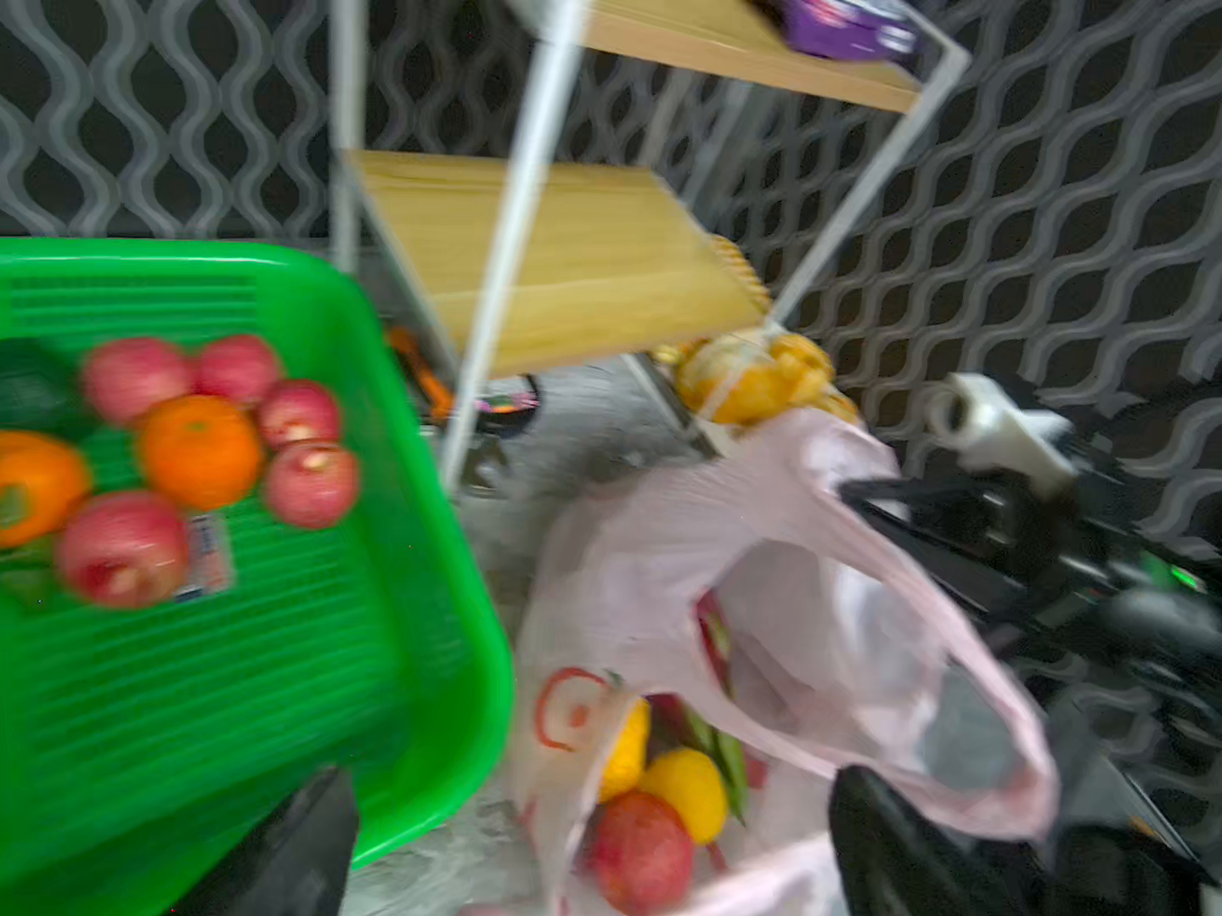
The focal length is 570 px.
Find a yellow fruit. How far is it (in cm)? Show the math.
Location: (680, 776)
Endpoints: (659, 757), (725, 822)
Apparent size = sqrt((725 - 659)**2 + (822 - 757)**2) = 93 px
True size ~ 5.6 cm
Distance from the camera = focal length * true size / apparent size = 570 * 5.6 / 93 = 34.3 cm
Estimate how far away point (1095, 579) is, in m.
0.22
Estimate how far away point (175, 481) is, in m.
0.35
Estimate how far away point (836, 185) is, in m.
0.70
